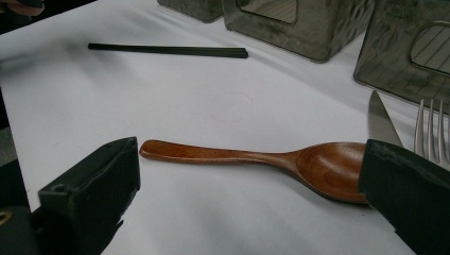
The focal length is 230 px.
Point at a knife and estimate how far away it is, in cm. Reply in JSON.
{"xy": [383, 123], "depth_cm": 16.8}
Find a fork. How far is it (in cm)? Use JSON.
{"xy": [431, 138], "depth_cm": 15.4}
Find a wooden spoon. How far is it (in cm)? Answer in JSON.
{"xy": [255, 162], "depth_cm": 15.7}
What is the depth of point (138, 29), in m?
0.355
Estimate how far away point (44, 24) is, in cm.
43.6
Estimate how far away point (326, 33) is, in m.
0.207
